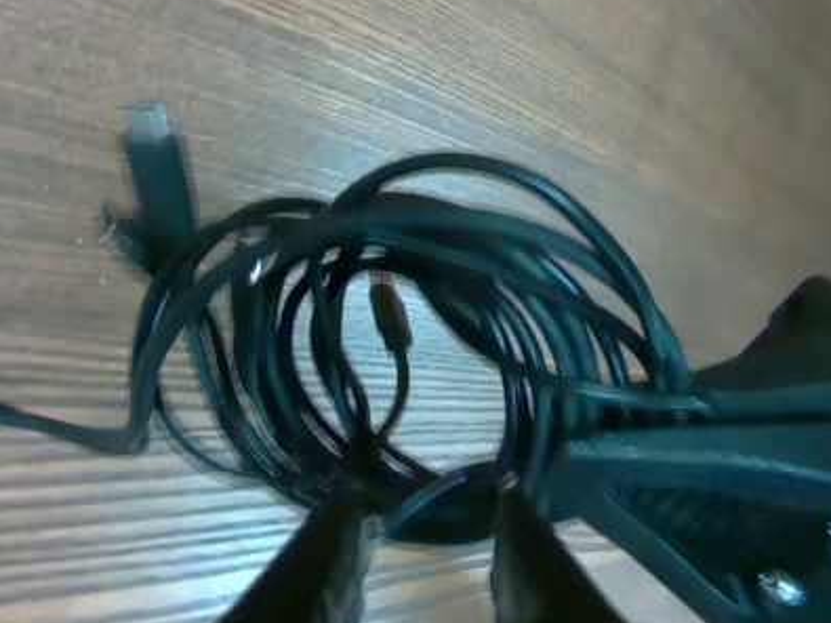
Input: How far is the small plug at (x=152, y=144) from the end effector fingertips? Answer in a sentence.
Output: It measures 185 millimetres.
